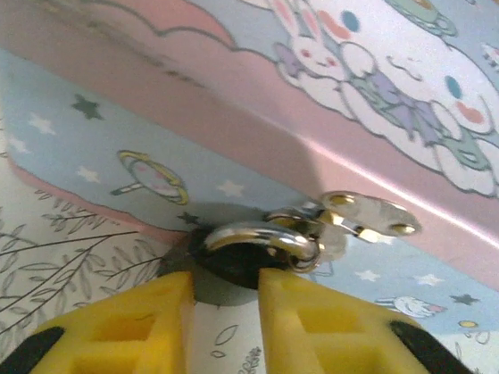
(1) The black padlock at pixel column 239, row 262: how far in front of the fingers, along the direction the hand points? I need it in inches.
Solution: 0.2
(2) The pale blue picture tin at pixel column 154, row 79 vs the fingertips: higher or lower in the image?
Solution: higher
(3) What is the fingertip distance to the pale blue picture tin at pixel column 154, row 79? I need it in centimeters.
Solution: 6.1
